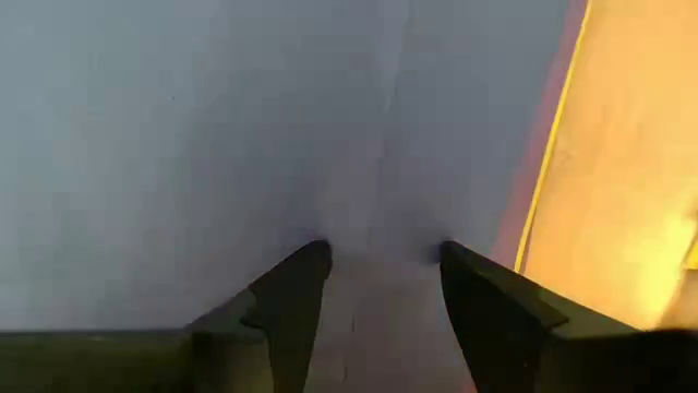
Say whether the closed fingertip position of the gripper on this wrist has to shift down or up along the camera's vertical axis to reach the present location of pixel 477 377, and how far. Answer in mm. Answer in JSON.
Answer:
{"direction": "down", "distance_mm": 23}

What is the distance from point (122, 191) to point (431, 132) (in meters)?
0.08

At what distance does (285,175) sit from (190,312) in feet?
0.19

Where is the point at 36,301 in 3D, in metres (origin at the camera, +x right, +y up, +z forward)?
(-0.096, -0.031, 0.106)

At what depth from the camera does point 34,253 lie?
0.10 m

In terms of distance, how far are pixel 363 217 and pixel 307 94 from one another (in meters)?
0.04

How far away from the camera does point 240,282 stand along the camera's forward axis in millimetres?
108

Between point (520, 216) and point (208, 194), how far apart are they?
0.09 m

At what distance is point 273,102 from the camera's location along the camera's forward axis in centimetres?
8.6

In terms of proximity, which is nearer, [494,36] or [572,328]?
[572,328]

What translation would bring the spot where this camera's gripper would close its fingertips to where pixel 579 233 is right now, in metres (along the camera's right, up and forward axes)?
(0.061, 0.009, 0.000)

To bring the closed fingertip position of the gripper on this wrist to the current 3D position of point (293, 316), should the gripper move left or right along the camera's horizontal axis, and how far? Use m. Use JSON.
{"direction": "left", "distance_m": 0.022}

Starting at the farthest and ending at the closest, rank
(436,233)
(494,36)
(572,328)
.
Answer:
(436,233)
(494,36)
(572,328)

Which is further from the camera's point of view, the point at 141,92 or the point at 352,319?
the point at 352,319

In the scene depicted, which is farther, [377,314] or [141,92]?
[377,314]

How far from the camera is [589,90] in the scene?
0.291 ft

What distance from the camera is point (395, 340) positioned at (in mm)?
124

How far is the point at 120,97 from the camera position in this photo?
0.274ft

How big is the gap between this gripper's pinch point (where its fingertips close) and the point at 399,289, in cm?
1.2

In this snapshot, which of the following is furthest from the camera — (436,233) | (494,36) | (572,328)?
(436,233)

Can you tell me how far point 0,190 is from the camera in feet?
0.29

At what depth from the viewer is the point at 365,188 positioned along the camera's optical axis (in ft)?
0.32

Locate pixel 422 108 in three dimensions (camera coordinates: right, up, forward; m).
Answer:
(0.018, 0.023, 0.088)

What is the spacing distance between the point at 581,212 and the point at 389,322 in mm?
70

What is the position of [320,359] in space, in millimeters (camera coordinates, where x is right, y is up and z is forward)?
(-11, -57, 126)

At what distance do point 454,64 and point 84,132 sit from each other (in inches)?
3.61

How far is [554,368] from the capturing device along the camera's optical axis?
0.184 ft
